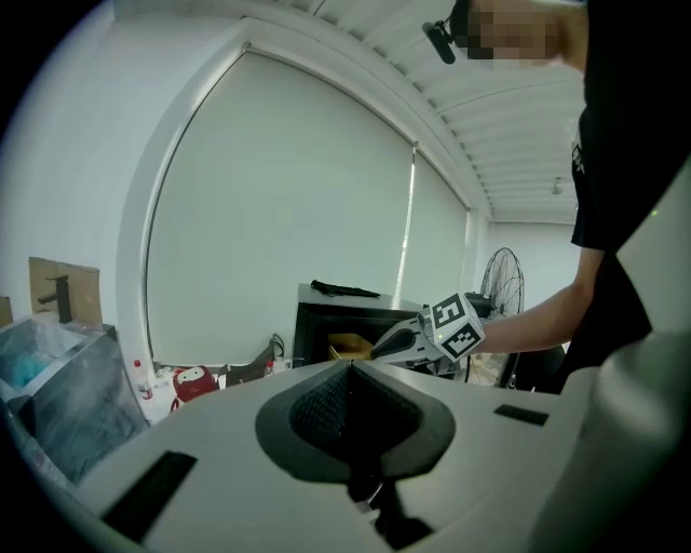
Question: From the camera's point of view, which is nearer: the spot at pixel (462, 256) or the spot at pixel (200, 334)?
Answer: The closer one is the spot at pixel (200, 334).

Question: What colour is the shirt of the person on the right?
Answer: Black

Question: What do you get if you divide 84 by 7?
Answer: Dividing 84 by 7 gives 12.

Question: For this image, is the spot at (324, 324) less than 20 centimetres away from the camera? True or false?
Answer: false

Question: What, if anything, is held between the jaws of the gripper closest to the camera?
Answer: Nothing visible

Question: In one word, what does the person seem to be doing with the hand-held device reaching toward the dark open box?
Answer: Grasping

